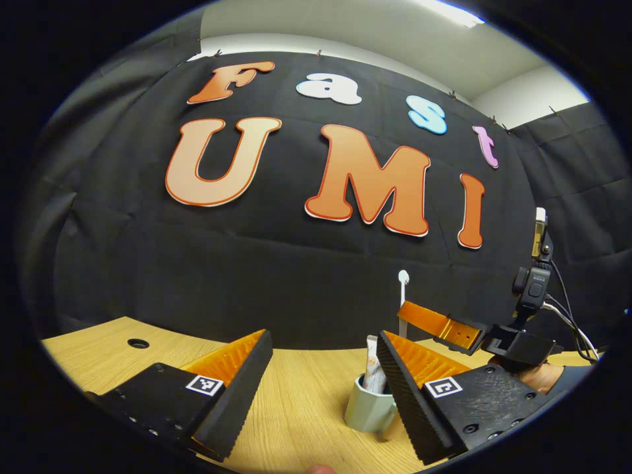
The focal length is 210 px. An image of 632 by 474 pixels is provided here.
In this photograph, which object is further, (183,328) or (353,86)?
(353,86)

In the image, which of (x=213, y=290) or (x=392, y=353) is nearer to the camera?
(x=392, y=353)

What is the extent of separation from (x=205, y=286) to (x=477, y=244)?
0.876 metres

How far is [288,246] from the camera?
485 mm

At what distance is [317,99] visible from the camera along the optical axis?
0.561 meters

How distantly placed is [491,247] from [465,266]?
0.201 metres

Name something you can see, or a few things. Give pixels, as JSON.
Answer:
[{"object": "pale green cup", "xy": [369, 409]}, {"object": "toothpaste tube", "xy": [373, 374]}, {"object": "white toothbrush", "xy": [403, 296]}, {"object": "wooden desktop", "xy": [301, 401]}]

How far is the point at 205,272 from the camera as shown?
439 millimetres

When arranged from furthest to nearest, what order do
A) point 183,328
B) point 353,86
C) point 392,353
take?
point 353,86, point 183,328, point 392,353

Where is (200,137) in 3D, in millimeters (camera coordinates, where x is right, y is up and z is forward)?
(-330, 323, 470)

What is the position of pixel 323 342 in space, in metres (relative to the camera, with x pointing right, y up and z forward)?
(0.018, -0.303, 0.474)

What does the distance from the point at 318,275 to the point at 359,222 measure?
18.4 centimetres

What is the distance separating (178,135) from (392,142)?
66.6cm

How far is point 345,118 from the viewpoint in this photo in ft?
1.845

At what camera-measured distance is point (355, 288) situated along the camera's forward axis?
0.505 metres

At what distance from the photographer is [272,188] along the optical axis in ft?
1.604

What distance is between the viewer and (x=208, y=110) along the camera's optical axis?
0.491 m

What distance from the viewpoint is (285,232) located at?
1.595 feet
